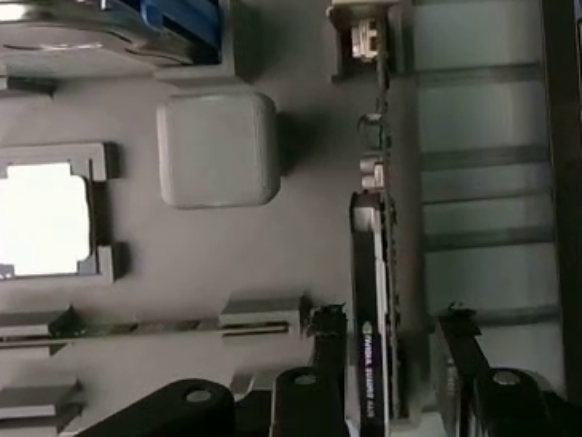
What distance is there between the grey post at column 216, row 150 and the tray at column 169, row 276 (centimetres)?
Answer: 16.3 cm
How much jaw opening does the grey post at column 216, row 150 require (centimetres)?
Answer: 2.9 cm
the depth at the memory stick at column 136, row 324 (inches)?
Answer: 11.6 in
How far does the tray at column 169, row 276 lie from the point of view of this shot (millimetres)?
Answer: 298 mm
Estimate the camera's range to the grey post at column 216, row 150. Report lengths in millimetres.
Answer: 156 mm
